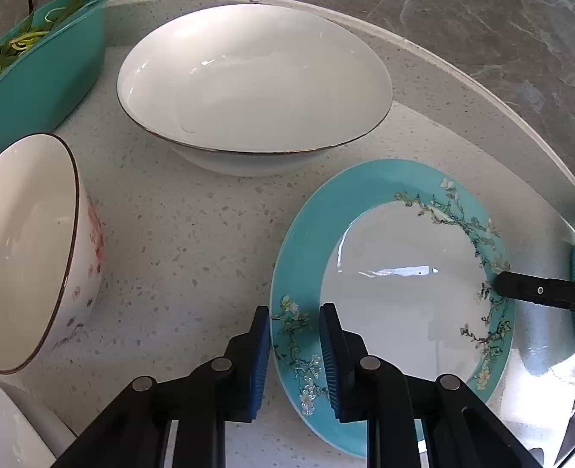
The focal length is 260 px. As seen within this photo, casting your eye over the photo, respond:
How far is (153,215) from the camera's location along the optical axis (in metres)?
0.134

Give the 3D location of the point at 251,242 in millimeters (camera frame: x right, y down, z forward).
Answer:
(-19, 5, 142)

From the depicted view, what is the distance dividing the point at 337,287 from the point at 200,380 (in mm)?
84

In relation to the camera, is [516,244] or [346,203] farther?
[516,244]

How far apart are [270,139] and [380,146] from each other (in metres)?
0.089

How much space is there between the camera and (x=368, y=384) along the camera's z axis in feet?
0.215

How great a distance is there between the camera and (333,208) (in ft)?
0.425

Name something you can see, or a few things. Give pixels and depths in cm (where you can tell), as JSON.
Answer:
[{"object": "flowered bowl", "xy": [14, 250]}, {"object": "big white bowl", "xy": [257, 87], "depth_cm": 17.7}, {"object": "plate", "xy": [394, 297], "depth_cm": 13.5}]

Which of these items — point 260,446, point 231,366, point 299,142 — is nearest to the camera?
point 231,366

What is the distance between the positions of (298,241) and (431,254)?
0.291ft

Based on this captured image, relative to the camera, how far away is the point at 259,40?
0.177 meters

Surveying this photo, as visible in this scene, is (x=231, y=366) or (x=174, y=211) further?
(x=174, y=211)

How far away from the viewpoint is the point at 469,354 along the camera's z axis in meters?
0.132

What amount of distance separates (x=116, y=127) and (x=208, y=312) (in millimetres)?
144

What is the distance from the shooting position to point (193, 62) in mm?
169

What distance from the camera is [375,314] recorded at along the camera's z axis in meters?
0.130

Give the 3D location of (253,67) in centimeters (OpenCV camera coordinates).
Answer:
(-2.9, -13.6, 18.4)

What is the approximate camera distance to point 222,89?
17.2 centimetres
